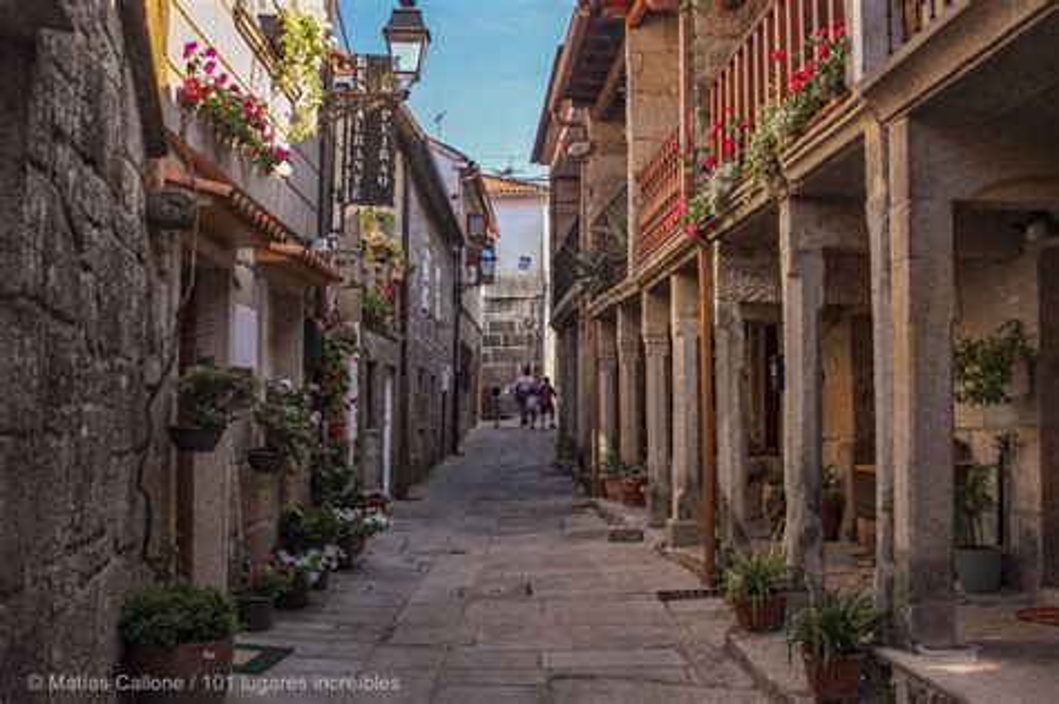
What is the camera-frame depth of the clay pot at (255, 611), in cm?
718.4
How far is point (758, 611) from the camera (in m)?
6.58
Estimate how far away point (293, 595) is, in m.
7.90
